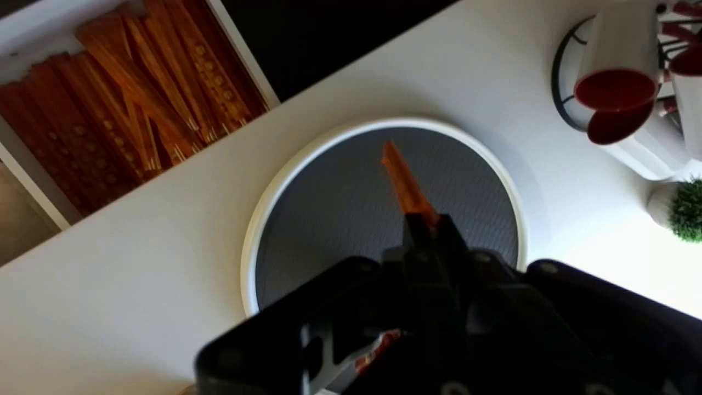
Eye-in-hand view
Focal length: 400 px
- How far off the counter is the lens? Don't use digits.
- Fifty-six centimetres
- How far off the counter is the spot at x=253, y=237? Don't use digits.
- Two centimetres
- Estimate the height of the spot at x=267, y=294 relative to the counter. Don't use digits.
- Two centimetres
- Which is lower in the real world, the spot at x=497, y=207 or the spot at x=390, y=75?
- The spot at x=390, y=75
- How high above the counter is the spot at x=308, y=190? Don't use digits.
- Two centimetres
